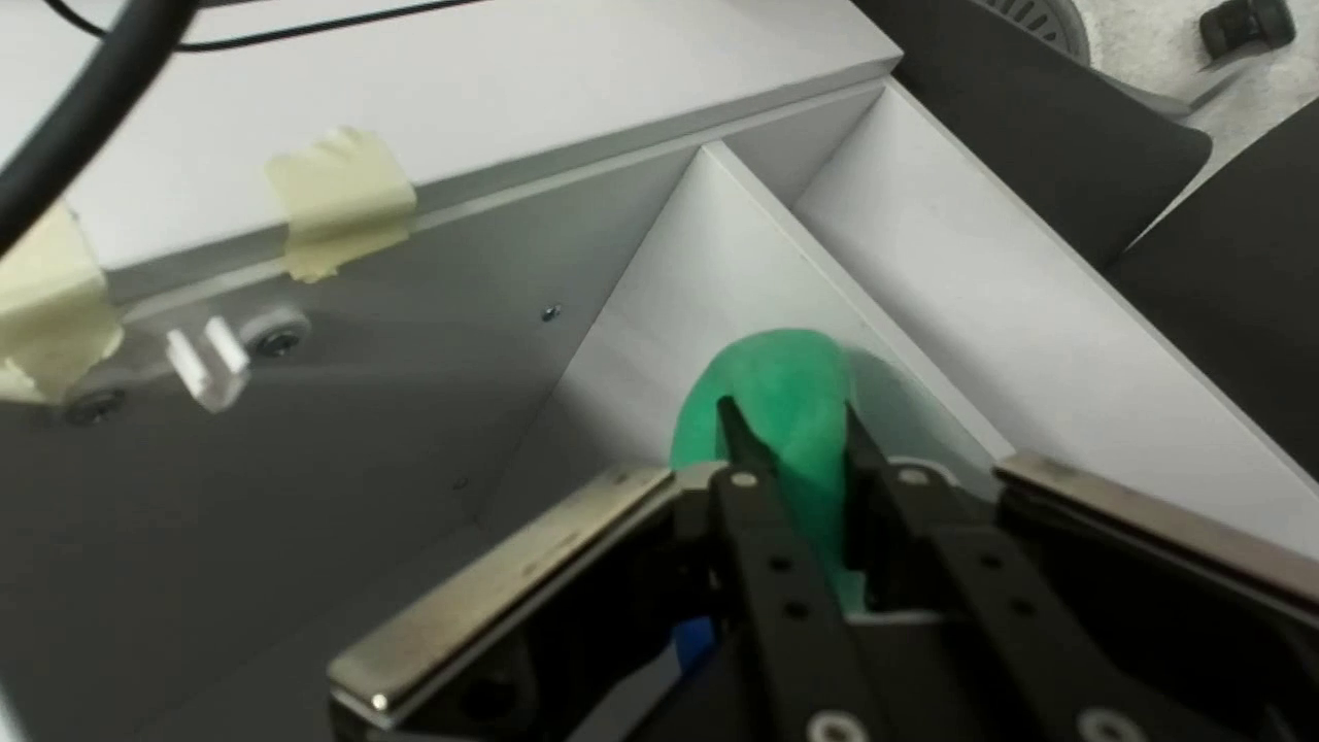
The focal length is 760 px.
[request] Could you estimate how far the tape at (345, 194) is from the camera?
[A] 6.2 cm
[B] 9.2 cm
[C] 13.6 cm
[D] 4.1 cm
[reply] C
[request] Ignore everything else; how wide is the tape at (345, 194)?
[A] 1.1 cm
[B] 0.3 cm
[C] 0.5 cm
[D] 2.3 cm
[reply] D
